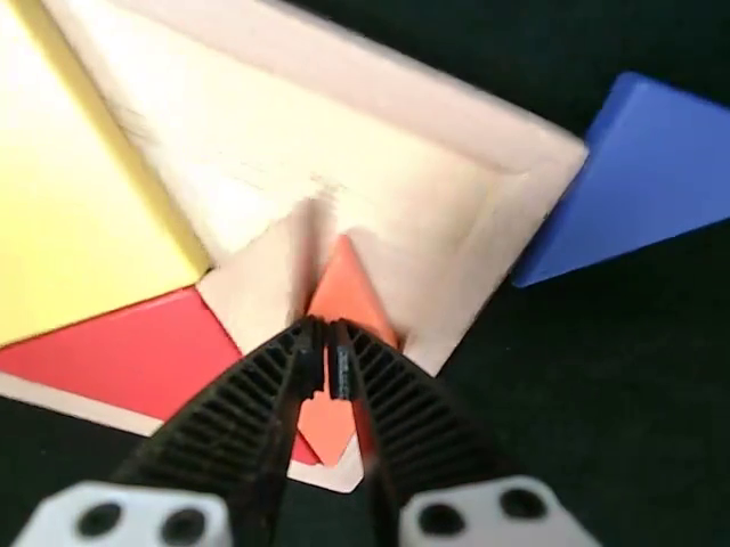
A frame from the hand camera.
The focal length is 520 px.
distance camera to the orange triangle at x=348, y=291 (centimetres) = 12.4
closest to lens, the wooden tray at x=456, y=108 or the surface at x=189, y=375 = wooden tray at x=456, y=108
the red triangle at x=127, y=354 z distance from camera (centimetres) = 13.5
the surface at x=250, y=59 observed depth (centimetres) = 9.7
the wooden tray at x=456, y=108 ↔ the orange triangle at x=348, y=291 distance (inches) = 1.9
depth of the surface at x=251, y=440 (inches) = 3.6
